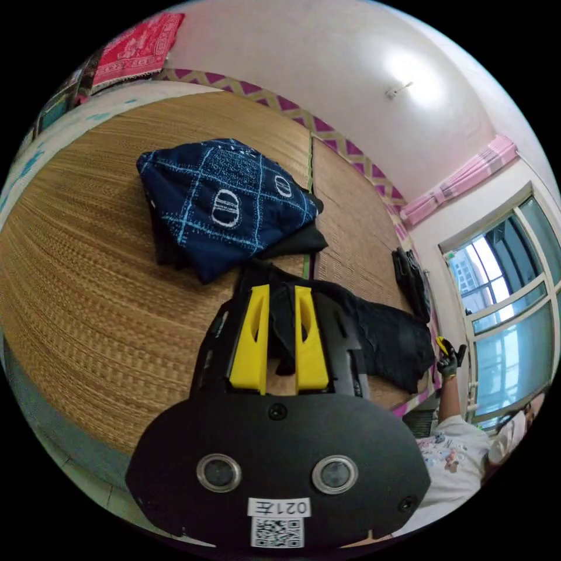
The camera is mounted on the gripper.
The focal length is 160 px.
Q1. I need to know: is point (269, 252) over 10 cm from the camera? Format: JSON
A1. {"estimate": true}

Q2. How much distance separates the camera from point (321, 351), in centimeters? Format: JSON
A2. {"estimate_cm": 7.3}

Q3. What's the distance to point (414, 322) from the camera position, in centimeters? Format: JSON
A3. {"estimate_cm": 64.7}

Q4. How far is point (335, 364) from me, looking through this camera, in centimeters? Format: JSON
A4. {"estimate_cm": 6.7}

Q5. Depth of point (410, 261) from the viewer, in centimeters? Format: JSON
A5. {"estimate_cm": 66.7}

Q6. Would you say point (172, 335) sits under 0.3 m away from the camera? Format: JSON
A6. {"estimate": true}

